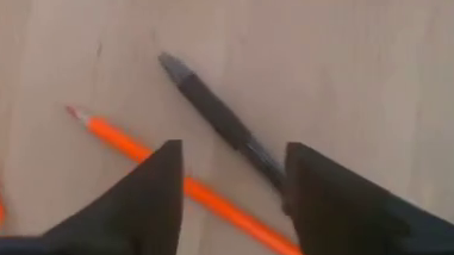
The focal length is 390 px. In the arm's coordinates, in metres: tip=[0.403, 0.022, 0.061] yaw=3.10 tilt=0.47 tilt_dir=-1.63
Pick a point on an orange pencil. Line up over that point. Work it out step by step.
Orange pencil: at (203, 194)
Going straight down, the gripper lands at: (215, 160)
Gap right in the picture ≈ -0.006 m
Gap up in the picture ≈ -0.015 m
Picture right, in the arm's axes = (cos(yaw), sin(yaw)) = (cos(3.10), sin(3.10)) = (-0.999, 0.042)
Picture up, in the arm's axes = (-sin(yaw), cos(yaw)) = (-0.042, -0.999)
Move = gap right × picture right + gap up × picture up = -0.006 × (-0.999, 0.042) + (-0.015) × (-0.042, -0.999) = (0.007, 0.015) m
Goal = tip + move = (0.403, 0.022) + (0.007, 0.015) = (0.410, 0.037) m
Length of the move = √(0.007² + 0.015²) = 0.017 m
Already lined up (within 0.02 m)? 0.017 < 0.02, so yes
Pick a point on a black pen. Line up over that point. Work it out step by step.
Black pen: at (219, 124)
Going straight down, the gripper lands at: (215, 160)
Gap right in the picture ≈ 0.001 m
Gap up in the picture ≈ 0.017 m
Picture right, in the arm's axes = (cos(yaw), sin(yaw)) = (cos(3.10), sin(3.10)) = (-0.999, 0.042)
Picture up, in the arm's axes = (-sin(yaw), cos(yaw)) = (-0.042, -0.999)
Move = gap right × picture right + gap up × picture up = 0.001 × (-0.999, 0.042) + 0.017 × (-0.042, -0.999) = (-0.002, -0.017) m
Goal = tip + move = (0.403, 0.022) + (-0.002, -0.017) = (0.401, 0.005) m
Length of the move = √((-0.002)² + (-0.017)²) = 0.017 m
Already lined up (within 0.02 m)? 0.017 < 0.02, so yes
